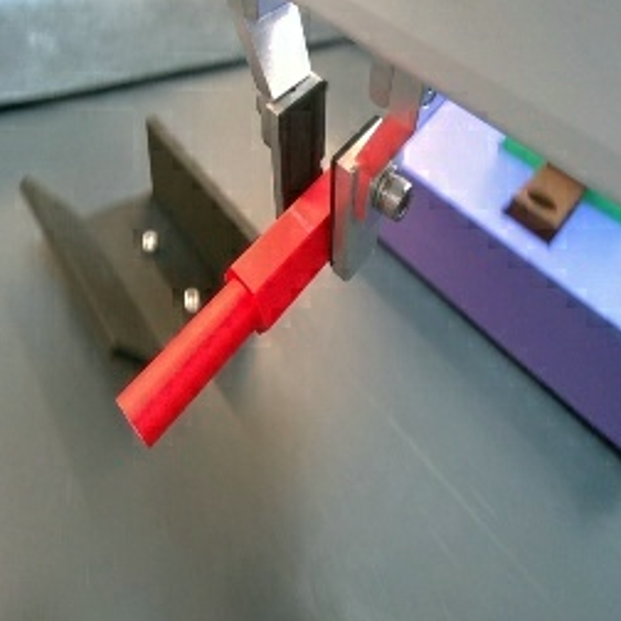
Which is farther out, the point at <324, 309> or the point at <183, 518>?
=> point at <324, 309>
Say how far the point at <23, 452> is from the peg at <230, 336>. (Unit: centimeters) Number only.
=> 12.1
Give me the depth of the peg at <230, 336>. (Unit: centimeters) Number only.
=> 12.9
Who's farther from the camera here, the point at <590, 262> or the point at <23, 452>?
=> point at <590, 262>
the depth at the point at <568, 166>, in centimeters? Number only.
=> 6.1
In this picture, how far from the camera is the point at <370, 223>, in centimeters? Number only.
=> 13.7
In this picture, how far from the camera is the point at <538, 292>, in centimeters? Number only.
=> 23.0
